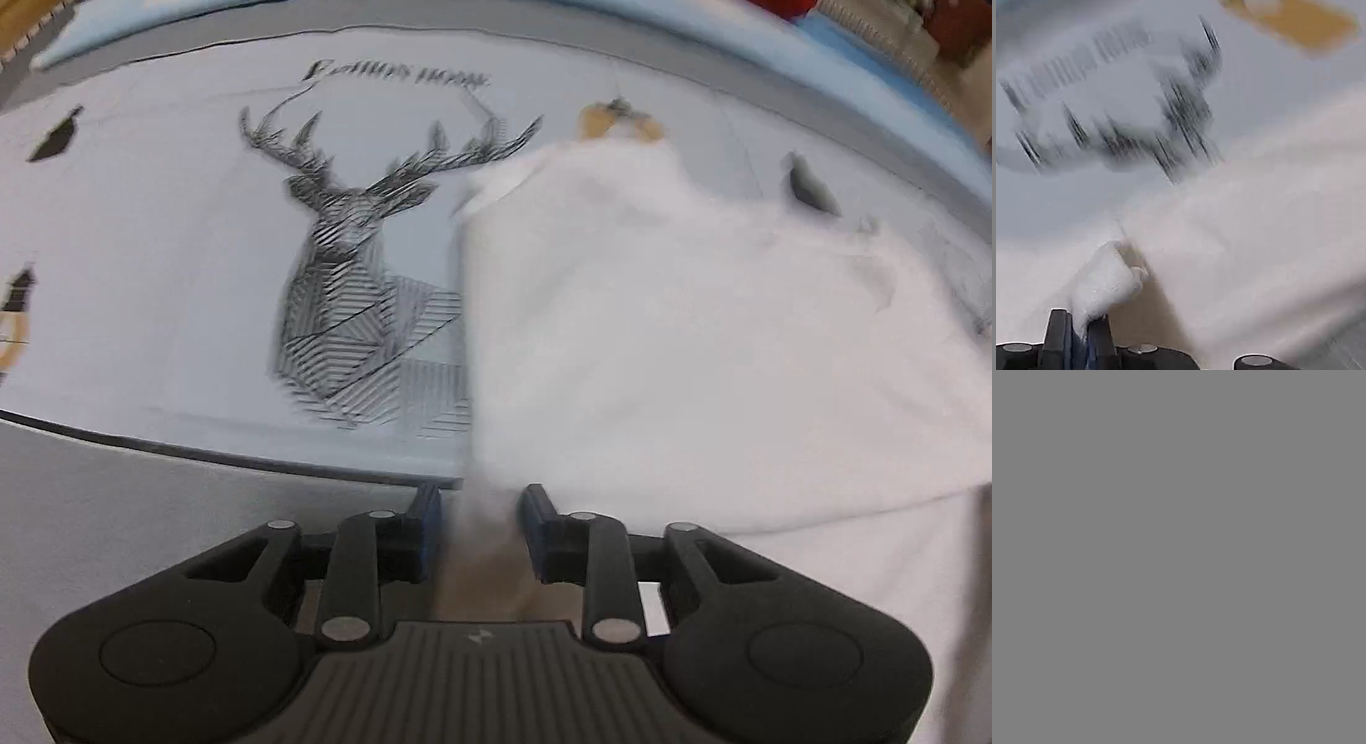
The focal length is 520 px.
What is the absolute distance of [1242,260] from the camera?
0.806 ft

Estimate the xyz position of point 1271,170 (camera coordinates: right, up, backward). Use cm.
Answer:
(4.9, 0.8, -28.0)

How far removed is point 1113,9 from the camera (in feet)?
1.416

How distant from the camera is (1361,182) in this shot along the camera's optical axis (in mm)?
266

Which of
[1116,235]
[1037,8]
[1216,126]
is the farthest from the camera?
[1037,8]

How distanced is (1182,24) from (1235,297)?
0.241 m

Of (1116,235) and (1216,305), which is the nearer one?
(1216,305)

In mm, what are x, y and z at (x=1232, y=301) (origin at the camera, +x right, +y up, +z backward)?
(24, -52, -230)

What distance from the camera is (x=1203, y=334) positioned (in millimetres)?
218

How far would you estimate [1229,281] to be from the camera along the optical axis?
238mm

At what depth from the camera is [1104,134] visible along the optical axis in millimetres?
323

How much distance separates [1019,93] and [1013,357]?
12.16 inches

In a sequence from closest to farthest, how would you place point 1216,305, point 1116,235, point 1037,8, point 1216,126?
point 1216,305
point 1116,235
point 1216,126
point 1037,8

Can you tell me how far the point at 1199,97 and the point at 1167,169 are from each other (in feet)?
0.211

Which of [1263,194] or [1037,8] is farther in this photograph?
[1037,8]

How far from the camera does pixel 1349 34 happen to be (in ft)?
1.162

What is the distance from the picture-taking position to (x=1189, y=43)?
0.377 m

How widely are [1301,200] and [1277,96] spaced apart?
0.277 feet

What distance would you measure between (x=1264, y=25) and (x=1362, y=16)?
3.06 inches

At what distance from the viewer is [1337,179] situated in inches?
10.61

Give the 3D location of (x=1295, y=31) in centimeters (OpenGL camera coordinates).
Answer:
(8.7, 11.2, -36.6)

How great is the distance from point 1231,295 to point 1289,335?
0.109ft
